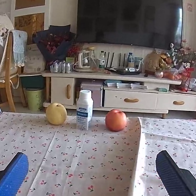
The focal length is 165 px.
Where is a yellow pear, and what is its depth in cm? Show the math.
Pixel: (56, 114)
Endpoints: (56, 102), (56, 125)
Apparent size = 125 - 102 = 23 px
Real size: about 8.2 cm
Distance = focal length * real size / apparent size = 165 * 8.2 / 23 = 58.8 cm
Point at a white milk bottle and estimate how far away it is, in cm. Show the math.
Pixel: (84, 109)
Endpoints: (83, 129), (85, 89)
Apparent size = sqrt((85 - 83)^2 + (129 - 89)^2) = 40 px
Real size: about 14.1 cm
Distance = focal length * real size / apparent size = 165 * 14.1 / 40 = 58.2 cm
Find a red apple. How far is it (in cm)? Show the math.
Pixel: (116, 120)
Endpoints: (116, 109), (116, 131)
Apparent size = 131 - 109 = 22 px
Real size: about 7.8 cm
Distance = focal length * real size / apparent size = 165 * 7.8 / 22 = 58.5 cm
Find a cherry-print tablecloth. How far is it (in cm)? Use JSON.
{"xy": [87, 171], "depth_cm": 38.1}
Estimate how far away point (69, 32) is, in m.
1.65
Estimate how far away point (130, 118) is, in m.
0.67
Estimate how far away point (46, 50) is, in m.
1.55
